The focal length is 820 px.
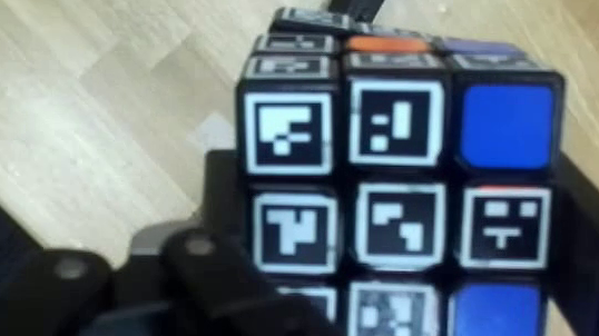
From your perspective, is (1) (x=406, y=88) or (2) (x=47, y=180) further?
(2) (x=47, y=180)

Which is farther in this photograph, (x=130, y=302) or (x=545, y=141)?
(x=545, y=141)

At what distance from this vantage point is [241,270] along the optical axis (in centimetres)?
11.7

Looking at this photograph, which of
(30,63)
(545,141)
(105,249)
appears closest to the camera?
(545,141)

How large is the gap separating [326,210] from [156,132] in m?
0.241

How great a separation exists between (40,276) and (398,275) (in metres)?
0.063

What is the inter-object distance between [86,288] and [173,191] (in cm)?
27.4

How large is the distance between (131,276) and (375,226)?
0.142 ft

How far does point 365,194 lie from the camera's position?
0.462 feet

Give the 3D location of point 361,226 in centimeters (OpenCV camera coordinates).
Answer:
(1.0, 1.0, 14.3)

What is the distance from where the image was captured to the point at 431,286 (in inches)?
5.73

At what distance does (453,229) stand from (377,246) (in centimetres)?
1.3

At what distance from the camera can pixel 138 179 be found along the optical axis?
1.238 ft

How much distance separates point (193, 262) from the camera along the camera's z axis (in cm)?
11.9

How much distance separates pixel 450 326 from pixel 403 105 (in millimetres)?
41

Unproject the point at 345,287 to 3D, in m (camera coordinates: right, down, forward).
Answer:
(0.008, 0.021, 0.146)

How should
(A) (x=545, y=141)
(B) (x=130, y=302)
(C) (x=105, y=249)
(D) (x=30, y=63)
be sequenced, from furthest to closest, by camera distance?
(C) (x=105, y=249) → (D) (x=30, y=63) → (A) (x=545, y=141) → (B) (x=130, y=302)

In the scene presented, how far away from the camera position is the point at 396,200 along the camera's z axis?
0.141 m

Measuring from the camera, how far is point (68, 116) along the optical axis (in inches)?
14.14

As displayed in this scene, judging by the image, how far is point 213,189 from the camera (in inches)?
5.72

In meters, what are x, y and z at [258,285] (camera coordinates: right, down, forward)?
(-0.006, 0.016, 0.113)

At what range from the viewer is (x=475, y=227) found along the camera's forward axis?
0.470 feet

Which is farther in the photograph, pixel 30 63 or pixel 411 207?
pixel 30 63
